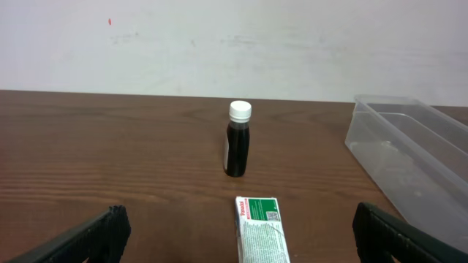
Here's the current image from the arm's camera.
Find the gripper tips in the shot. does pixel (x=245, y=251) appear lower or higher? Lower
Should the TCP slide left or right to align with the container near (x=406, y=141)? right
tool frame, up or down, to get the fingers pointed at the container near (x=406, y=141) Down
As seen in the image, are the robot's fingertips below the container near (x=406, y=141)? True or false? True
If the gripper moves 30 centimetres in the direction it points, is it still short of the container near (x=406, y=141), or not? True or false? False
